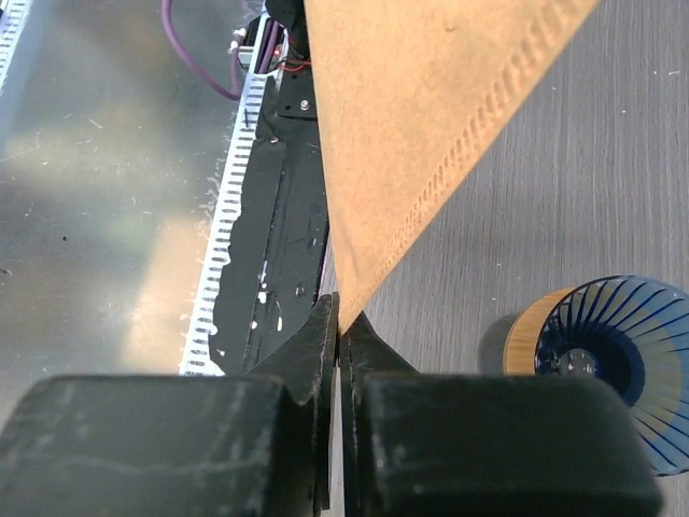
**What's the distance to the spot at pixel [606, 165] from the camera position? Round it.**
42 centimeters

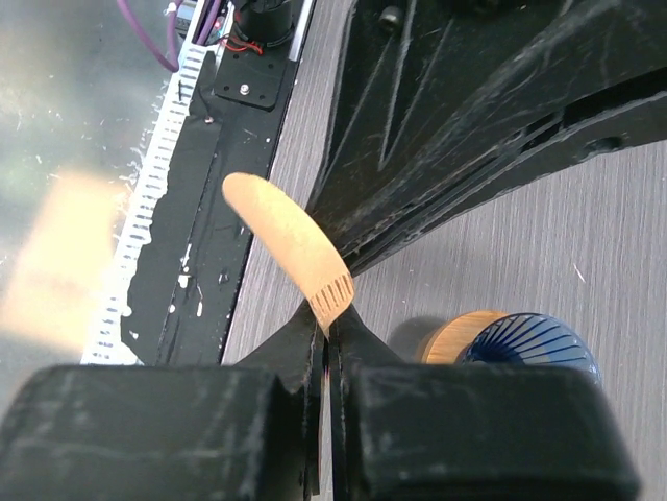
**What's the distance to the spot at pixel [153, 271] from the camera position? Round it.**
41 centimeters

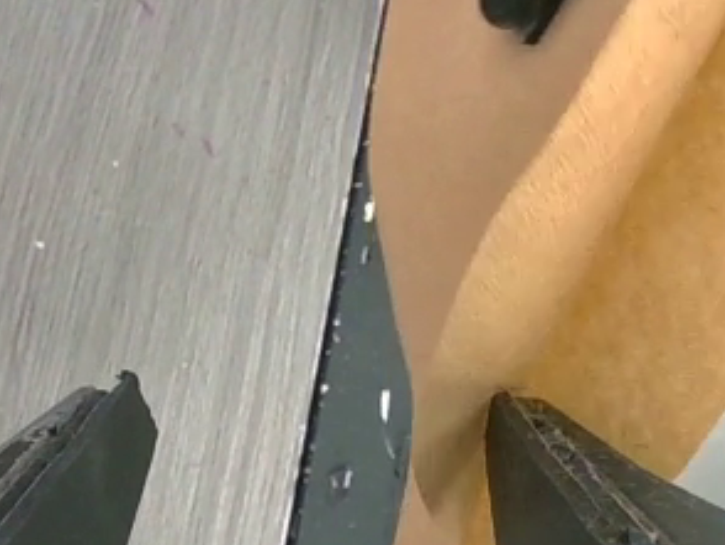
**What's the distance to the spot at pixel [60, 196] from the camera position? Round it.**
40 centimeters

